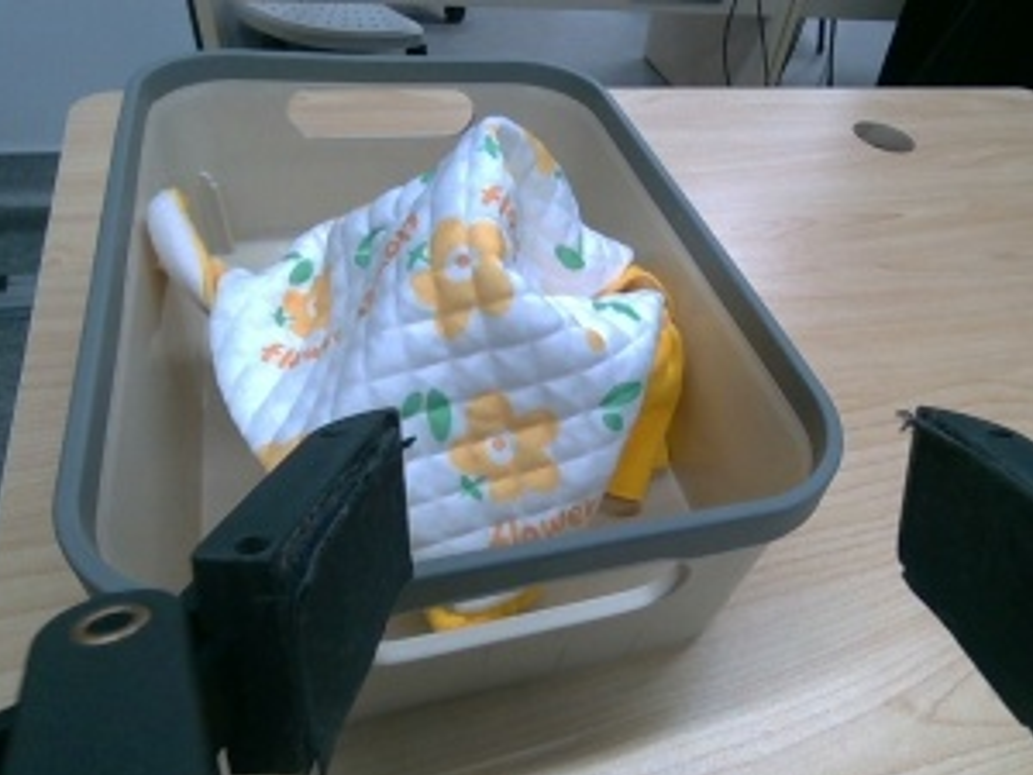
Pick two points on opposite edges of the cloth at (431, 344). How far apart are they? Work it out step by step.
Actual size: about 13.2 cm
Edges: (221, 393), (661, 292)
Apparent size = sqrt((661 - 221)^2 + (393 - 292)^2) = 451 px
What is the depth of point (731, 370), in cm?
25.2
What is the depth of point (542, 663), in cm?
22.3
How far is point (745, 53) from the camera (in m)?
1.638
